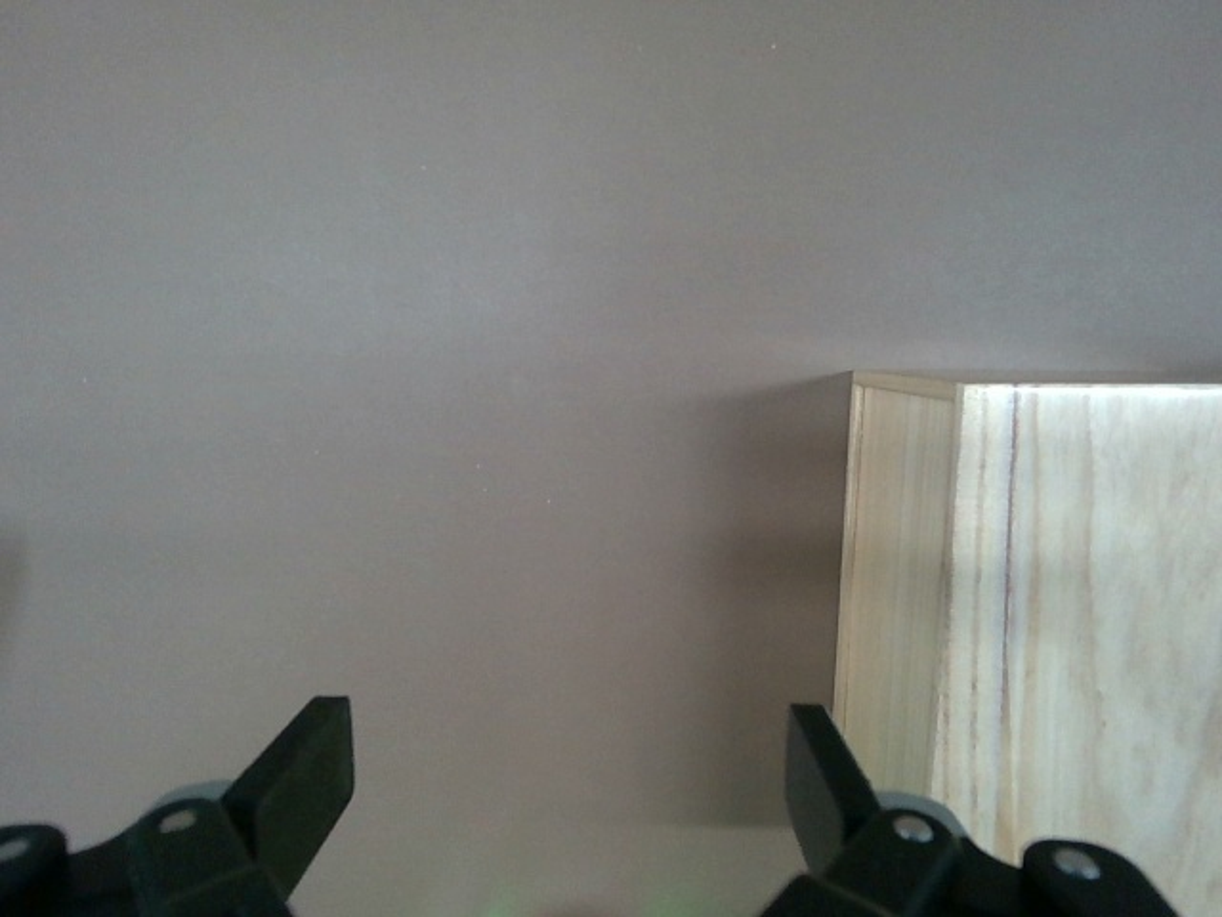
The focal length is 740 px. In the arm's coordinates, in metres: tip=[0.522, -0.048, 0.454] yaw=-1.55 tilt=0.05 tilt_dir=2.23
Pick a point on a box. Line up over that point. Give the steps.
Box: pixel (1039, 612)
Where the gripper would land: (625, 478)
Gap right in the image ≈ 0.237 m
Gap up in the image ≈ -0.052 m
Image right, in the arm's axes = (cos(yaw), sin(yaw)) = (cos(-1.55), sin(-1.55)) = (0.021, -1.000)
Image up, in the arm's axes = (-sin(yaw), cos(yaw)) = (1.000, 0.021)
Move = gap right * image right + gap up * image up = 0.237 * (0.021, -1.000) + (-0.052) * (1.000, 0.021) = (-0.047, -0.238) m
New position = tip + move = (0.522, -0.048) + (-0.047, -0.238) = (0.475, -0.286) m
Length of the move = sqrt((-0.047)^2 + (-0.238)^2) = 0.243 m
Lined up before moving (within 0.02 m)? 0.243 >= 0.02, so no
